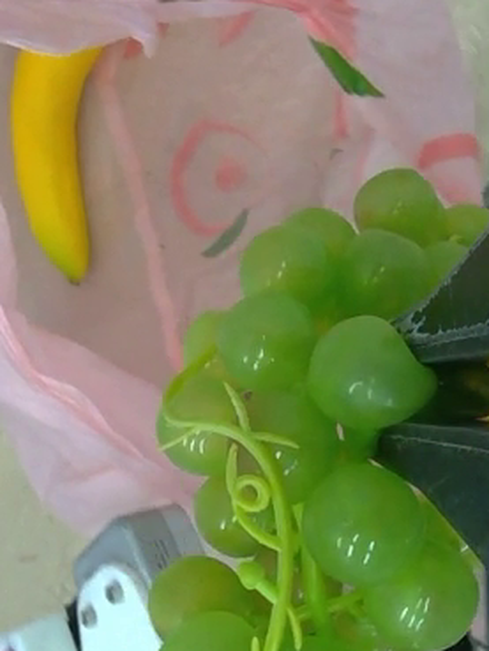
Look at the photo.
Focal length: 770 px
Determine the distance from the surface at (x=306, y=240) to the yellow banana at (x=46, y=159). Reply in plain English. Measured point to point, the surface at (x=306, y=240) and the yellow banana at (x=46, y=159) are 33.8 centimeters apart.
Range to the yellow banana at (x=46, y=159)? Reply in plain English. From the viewpoint of this photo, the yellow banana at (x=46, y=159) is 44.0 centimeters away.
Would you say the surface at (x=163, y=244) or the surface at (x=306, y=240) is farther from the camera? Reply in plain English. Between the surface at (x=163, y=244) and the surface at (x=306, y=240), the one lying at greater depth is the surface at (x=163, y=244).
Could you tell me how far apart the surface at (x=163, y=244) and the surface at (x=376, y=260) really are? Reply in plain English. The estimated distance from the surface at (x=376, y=260) to the surface at (x=163, y=244) is 32.7 centimeters.
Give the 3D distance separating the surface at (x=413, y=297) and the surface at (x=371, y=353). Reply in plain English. The distance separating the surface at (x=413, y=297) and the surface at (x=371, y=353) is roughly 2.3 centimeters.
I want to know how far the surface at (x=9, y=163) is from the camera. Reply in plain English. The camera depth at the surface at (x=9, y=163) is 44.5 centimeters.
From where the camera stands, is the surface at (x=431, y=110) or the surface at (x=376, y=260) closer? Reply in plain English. Checking the surface at (x=431, y=110) against the surface at (x=376, y=260), the one with less depth is the surface at (x=376, y=260).
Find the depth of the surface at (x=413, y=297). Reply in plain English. The surface at (x=413, y=297) lies at roughly 12.7 centimeters from the camera.
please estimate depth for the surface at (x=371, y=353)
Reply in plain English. The photo places the surface at (x=371, y=353) at a depth of 10.8 centimeters.
